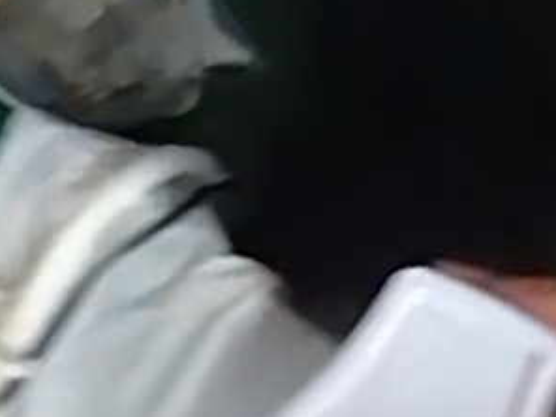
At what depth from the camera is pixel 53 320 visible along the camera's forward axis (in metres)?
0.358

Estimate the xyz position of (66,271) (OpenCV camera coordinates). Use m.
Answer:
(-0.058, 0.018, 0.361)

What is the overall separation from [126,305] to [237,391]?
4.1 centimetres

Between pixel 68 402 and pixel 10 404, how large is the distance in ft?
0.050

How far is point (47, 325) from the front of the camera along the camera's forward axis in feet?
1.170

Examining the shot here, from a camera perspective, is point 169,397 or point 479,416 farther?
point 169,397

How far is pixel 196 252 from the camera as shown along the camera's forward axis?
36.6 cm

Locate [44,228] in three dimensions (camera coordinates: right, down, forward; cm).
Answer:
(-6.4, 0.6, 36.2)

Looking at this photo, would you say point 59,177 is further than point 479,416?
Yes

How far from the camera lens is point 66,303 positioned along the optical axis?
359 mm

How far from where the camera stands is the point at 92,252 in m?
0.364

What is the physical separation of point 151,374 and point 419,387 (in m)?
0.087

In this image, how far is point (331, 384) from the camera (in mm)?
298

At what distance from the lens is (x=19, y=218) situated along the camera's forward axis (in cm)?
36.5

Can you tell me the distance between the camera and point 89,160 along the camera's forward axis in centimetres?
37.5

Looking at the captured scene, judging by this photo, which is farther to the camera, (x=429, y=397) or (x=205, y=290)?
(x=205, y=290)

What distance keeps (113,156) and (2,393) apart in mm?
74

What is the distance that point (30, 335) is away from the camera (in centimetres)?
35.6

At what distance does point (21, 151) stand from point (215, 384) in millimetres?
89

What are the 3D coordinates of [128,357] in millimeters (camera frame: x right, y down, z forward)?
(-41, 42, 359)

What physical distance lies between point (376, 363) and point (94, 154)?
0.120m
